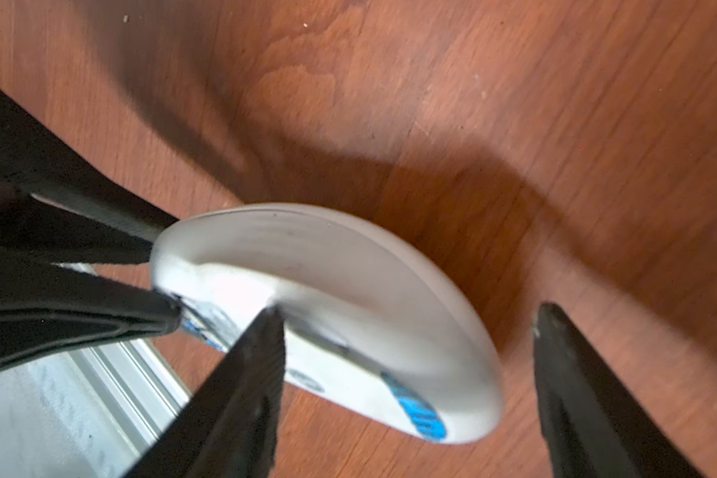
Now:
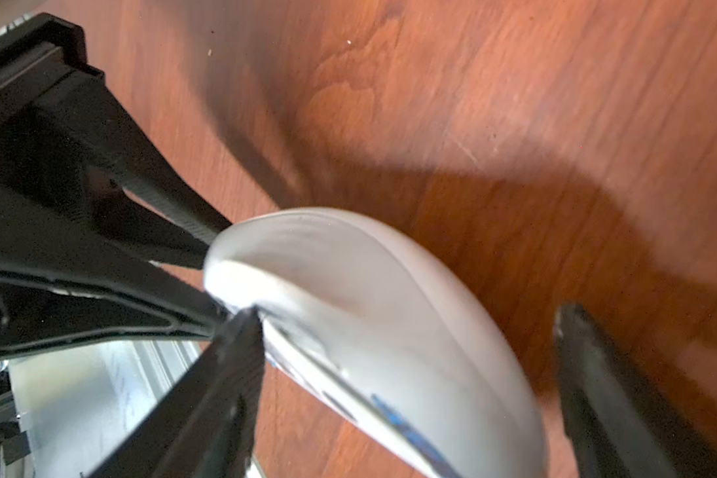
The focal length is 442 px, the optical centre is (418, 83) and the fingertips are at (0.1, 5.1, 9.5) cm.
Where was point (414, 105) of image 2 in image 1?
[380, 94]
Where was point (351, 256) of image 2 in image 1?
[348, 254]
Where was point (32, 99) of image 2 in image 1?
out of view
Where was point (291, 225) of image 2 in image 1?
[265, 222]
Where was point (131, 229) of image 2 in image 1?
[47, 234]
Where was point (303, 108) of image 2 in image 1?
[251, 88]
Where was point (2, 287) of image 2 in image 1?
out of view
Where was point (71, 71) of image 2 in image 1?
out of view
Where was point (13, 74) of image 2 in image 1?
out of view
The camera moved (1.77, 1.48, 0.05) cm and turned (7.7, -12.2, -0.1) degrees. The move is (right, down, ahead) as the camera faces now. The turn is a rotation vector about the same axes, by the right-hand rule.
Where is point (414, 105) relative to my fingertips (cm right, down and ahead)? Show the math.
Match in image 1: (380, 94)
Lens distortion: small
Without the rotation = (380, 94) rotated by (-7.7, 12.2, 0.1) degrees = (475, 154)
Shift in x = 475 - 414 = 61 px
Pixels from centre = 475 - 418 = 57 px
Depth = (focal length · move right - pixels from centre · move ahead) / shift = (442 · 1.77 - 57 · 0.05) / 61 = (782.34 - 2.85) / 61 = 779.49 / 61 = 12.8 cm
Right of the camera = (x - centre x) · depth / focal length = (414 - 418) · 12.8 / 442 = -0.1 cm
Down from the camera = (y - centre y) · depth / focal length = (105 - 83) · 12.8 / 442 = 0.6 cm
Offset = (right, down, depth) - fingertips = (-0.1, 0.6, 12.8) - (0.1, 5.1, 9.5) = (-0.2, -4.5, 3.3) cm
Would closing now pinch that exact spot? no
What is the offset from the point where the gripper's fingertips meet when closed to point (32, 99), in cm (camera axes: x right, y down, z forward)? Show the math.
Match in image 1: out of view, so can't triangulate
Depth ≈ 13.1 cm
Right of the camera = (x - centre x) · depth / focal length = (32 - 418) · 13.1 / 442 = -11.4 cm
Down from the camera = (y - centre y) · depth / focal length = (99 - 83) · 13.1 / 442 = 0.5 cm
Offset = (right, down, depth) - fingertips = (-11.4, 0.5, 13.1) - (0.1, 5.1, 9.5) = (-11.5, -4.6, 3.6) cm
Would closing now pinch that exact spot? no
